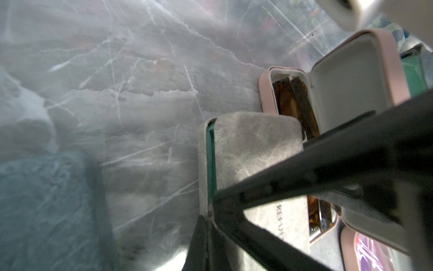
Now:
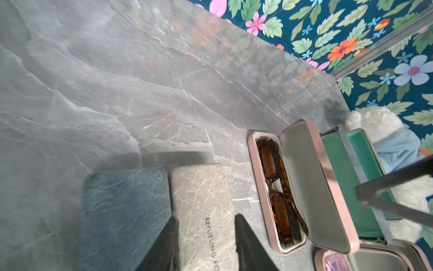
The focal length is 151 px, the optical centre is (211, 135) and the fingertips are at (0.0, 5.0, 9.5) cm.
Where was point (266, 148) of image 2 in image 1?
[288, 94]
